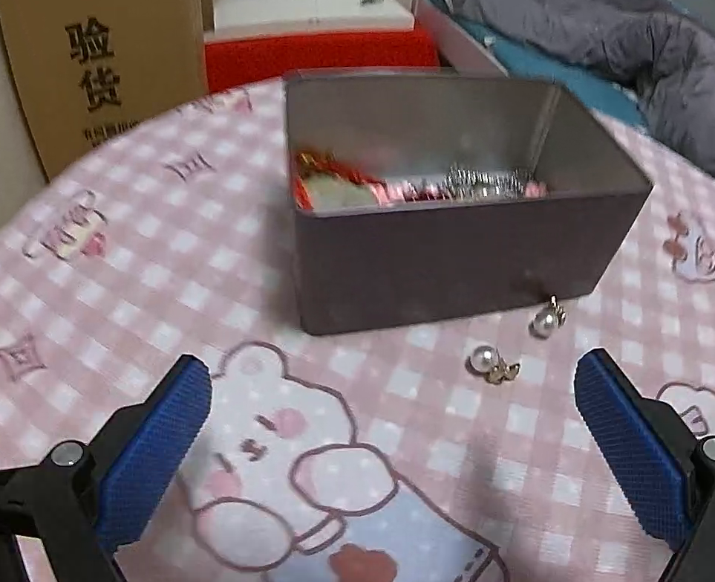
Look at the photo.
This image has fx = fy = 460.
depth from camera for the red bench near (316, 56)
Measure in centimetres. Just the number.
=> 122.9
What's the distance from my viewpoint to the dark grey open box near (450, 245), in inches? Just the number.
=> 5.9
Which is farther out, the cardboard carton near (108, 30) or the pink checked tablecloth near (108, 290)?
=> cardboard carton
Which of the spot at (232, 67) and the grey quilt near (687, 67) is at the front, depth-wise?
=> grey quilt near (687, 67)
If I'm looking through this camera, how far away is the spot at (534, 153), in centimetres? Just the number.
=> 23.9
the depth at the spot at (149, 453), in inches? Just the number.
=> 3.3
